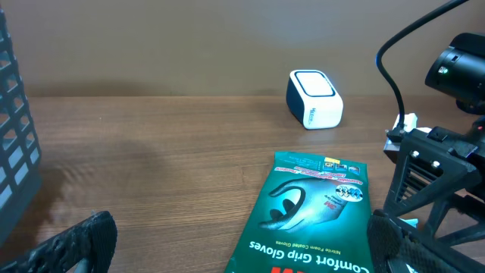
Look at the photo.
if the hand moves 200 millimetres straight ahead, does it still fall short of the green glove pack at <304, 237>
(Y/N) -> N
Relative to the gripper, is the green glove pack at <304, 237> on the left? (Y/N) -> N
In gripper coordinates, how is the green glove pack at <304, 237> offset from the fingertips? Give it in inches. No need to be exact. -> The fingertips will meet the green glove pack at <304, 237> after a gripper-frame move of 3 inches right, 5 inches down and 4 inches forward.
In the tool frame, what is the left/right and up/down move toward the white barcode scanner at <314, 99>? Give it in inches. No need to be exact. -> It's 5 inches right and 3 inches down in the gripper's frame.
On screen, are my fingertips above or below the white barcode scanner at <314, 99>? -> In the 2D image, the fingertips are below the white barcode scanner at <314, 99>.
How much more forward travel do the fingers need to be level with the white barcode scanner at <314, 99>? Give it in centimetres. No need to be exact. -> Around 39 centimetres forward.
